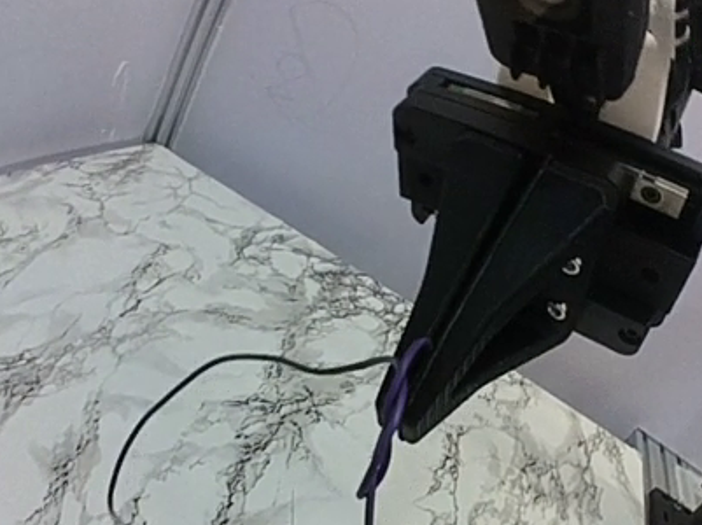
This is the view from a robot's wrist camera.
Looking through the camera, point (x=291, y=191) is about 73.2 cm away.
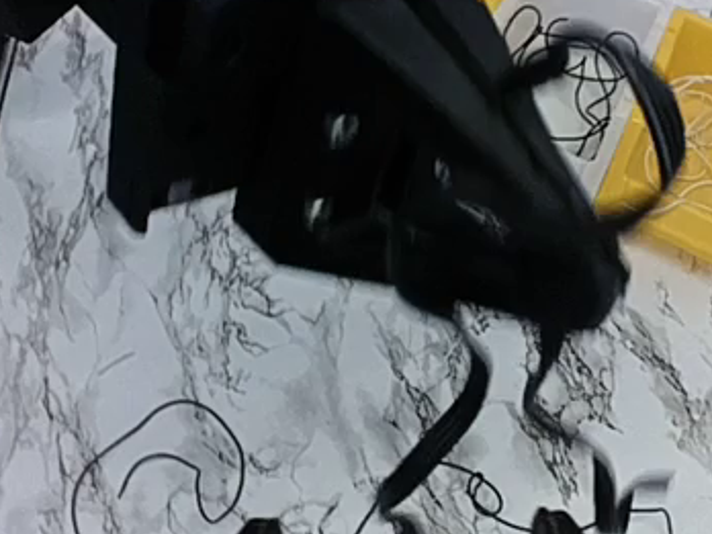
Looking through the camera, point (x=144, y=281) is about 47.2 cm away.
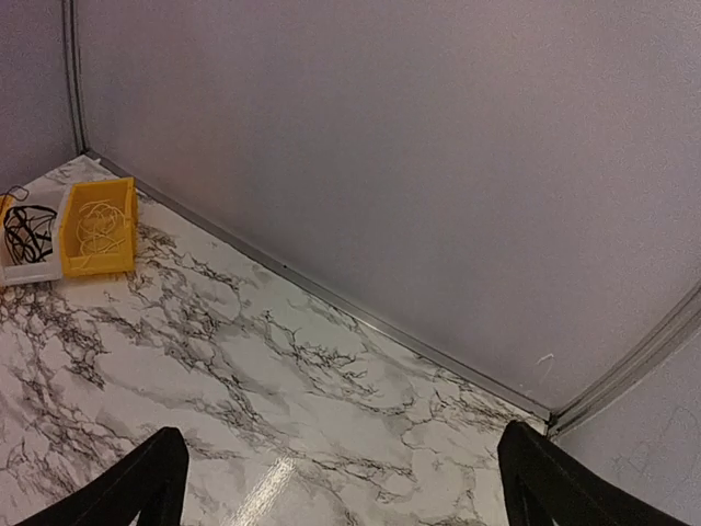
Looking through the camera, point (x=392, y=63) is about 37.1 cm away.
